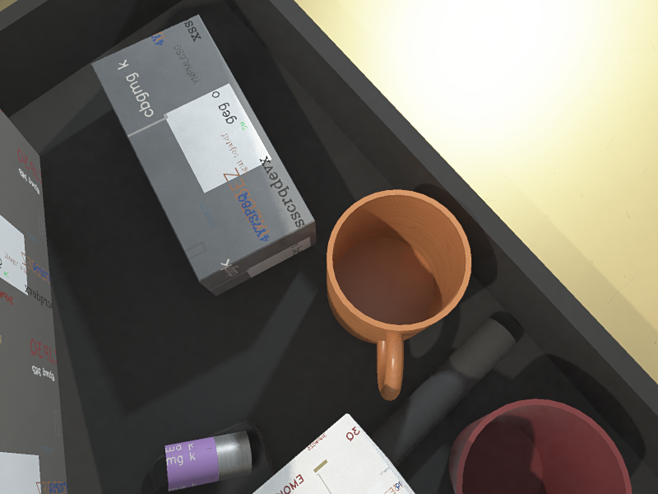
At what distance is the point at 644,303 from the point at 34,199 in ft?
1.383

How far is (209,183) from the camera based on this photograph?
0.357 meters

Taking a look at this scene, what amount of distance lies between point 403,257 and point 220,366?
5.89 inches

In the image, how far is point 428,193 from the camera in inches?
14.47

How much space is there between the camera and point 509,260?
1.091 feet

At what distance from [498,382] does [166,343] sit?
231 mm

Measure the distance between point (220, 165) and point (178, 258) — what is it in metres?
0.084

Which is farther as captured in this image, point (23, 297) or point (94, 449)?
point (94, 449)

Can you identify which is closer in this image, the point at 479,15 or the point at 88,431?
the point at 88,431

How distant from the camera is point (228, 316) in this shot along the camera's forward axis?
0.392m

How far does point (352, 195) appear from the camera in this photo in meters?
0.415

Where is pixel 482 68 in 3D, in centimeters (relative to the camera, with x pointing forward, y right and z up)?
(44.5, 12.3, 14.3)

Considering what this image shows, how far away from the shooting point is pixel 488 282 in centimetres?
38.6

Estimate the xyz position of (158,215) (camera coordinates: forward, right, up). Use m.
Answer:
(0.411, -0.126, 0.023)

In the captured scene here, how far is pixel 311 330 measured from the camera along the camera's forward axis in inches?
15.36

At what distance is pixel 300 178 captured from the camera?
418 millimetres

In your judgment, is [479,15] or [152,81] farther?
[479,15]
